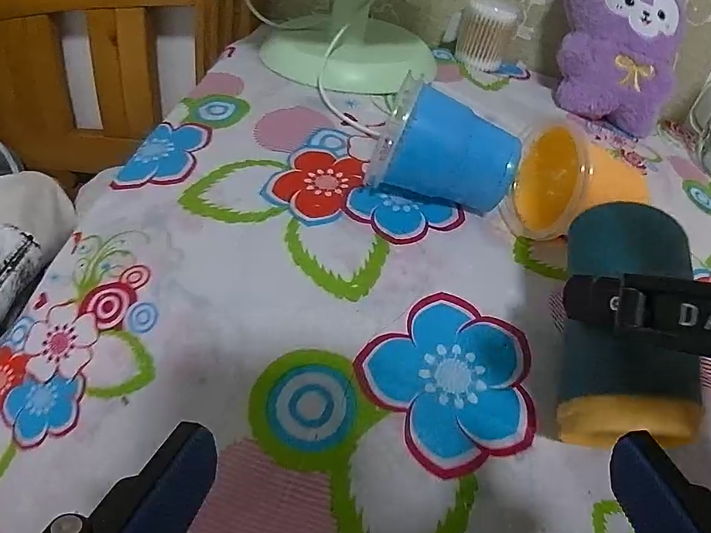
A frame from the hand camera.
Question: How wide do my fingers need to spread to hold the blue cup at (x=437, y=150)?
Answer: 8.1 centimetres

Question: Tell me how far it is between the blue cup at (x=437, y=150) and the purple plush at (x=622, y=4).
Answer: 31.2 centimetres

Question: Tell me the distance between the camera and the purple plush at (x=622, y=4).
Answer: 38.0 centimetres

